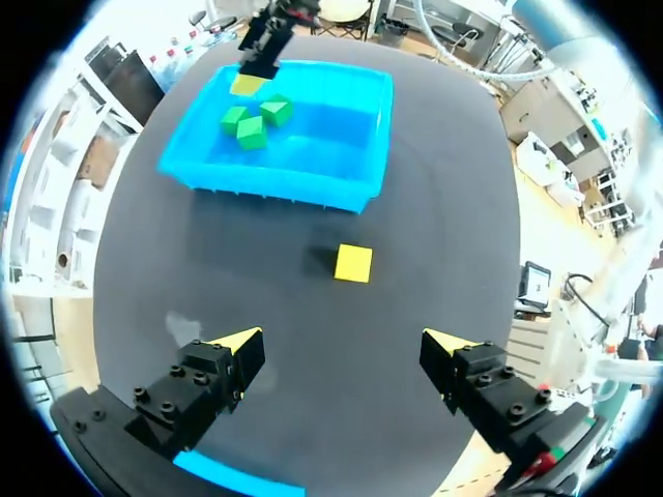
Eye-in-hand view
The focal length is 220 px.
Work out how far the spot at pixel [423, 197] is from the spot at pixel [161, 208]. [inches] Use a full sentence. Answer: A straight line from the spot at pixel [423, 197] to the spot at pixel [161, 208] would be 13.6 in long.
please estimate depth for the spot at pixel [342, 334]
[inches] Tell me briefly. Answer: The depth of the spot at pixel [342, 334] is 8.6 in.
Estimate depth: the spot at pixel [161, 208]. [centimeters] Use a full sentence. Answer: Looking through the camera, the spot at pixel [161, 208] is about 21.8 cm away.
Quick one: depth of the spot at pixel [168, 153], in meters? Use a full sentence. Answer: In camera coordinates, the spot at pixel [168, 153] has a depth of 0.156 m.
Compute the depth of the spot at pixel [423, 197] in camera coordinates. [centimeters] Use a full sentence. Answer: The distance from the camera to the spot at pixel [423, 197] is 24.5 cm.
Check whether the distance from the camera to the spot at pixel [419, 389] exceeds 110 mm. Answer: Yes
